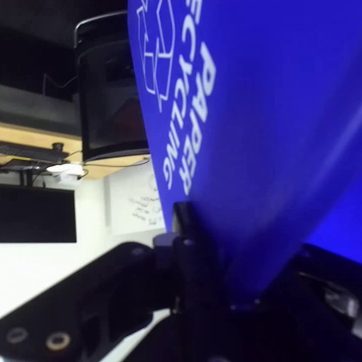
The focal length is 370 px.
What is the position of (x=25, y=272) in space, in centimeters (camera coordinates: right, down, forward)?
(-105.2, 62.3, 239.2)

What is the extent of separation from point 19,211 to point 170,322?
7.967ft

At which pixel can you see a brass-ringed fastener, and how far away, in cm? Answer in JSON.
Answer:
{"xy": [57, 341], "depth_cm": 8.3}

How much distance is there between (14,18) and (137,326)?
7.956ft

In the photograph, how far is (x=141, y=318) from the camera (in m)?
0.121

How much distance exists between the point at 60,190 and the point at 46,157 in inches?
13.12

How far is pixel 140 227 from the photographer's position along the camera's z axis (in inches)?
107.27

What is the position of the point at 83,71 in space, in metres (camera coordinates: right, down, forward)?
(-0.447, -0.501, 1.646)

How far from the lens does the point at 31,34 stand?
7.347 feet

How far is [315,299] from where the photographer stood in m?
0.097

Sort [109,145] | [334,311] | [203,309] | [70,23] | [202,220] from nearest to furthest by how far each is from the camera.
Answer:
[203,309] < [334,311] < [202,220] < [109,145] < [70,23]

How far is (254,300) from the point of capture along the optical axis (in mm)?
110

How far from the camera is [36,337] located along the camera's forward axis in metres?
0.080

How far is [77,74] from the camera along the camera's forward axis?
1.641m

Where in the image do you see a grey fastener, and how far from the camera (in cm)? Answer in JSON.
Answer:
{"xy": [15, 334], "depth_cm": 7.9}

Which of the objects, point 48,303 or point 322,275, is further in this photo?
point 322,275

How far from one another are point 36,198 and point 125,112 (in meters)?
1.101

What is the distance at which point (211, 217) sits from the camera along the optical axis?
13.0 centimetres
